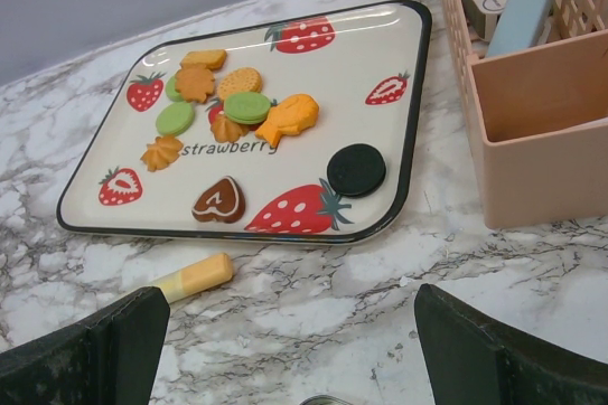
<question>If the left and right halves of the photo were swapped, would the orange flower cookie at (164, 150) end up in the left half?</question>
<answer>no</answer>
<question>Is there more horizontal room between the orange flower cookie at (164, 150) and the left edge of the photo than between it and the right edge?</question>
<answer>no</answer>
